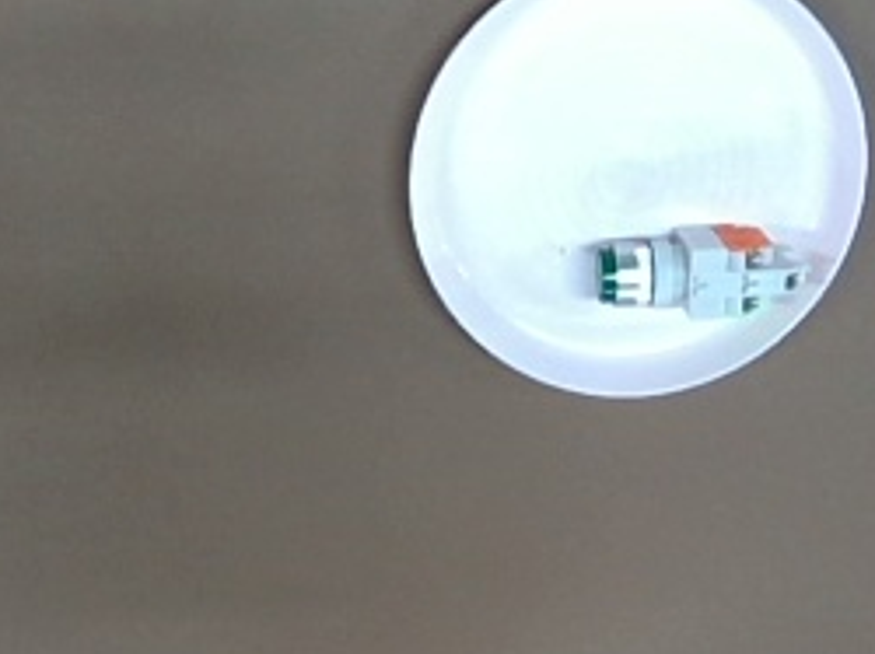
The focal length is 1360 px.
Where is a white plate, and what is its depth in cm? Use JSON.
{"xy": [649, 89], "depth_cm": 54.8}
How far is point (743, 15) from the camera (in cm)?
53.5
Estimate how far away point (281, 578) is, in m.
0.633
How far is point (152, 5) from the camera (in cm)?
54.0
